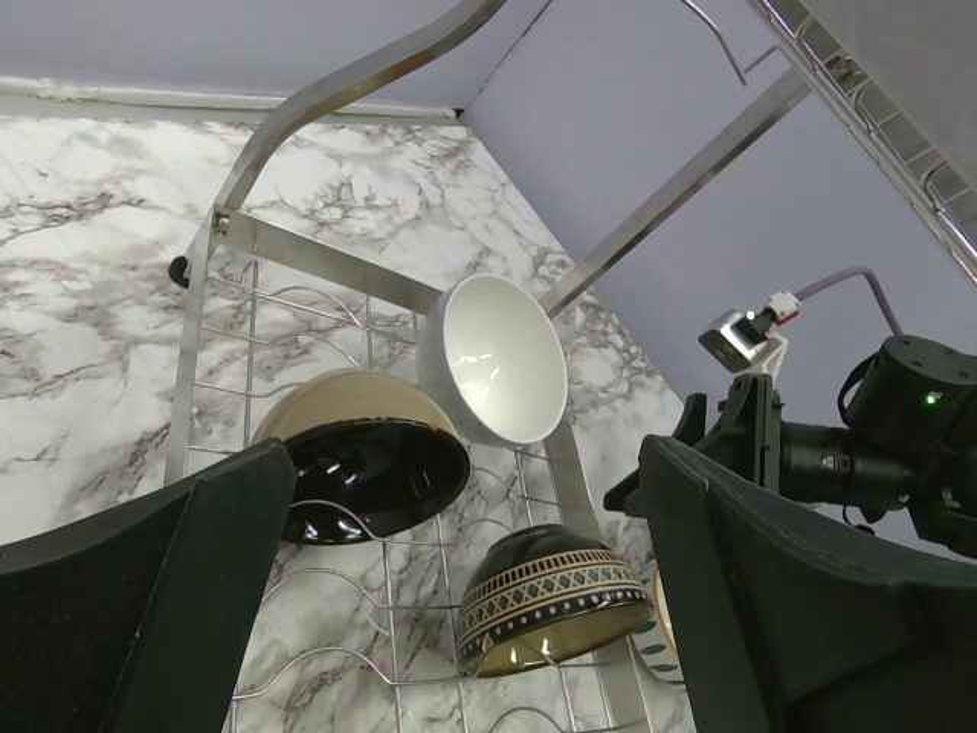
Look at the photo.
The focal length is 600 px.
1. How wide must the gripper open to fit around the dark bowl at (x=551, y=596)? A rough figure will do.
95 mm
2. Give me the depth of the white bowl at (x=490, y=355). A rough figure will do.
426 mm
